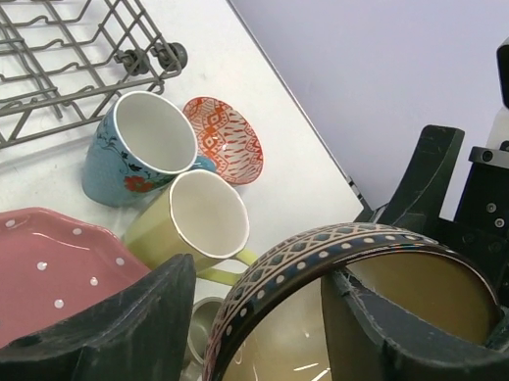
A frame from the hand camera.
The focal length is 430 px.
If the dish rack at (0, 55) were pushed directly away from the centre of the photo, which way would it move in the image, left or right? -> Left
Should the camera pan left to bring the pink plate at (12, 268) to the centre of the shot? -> Yes
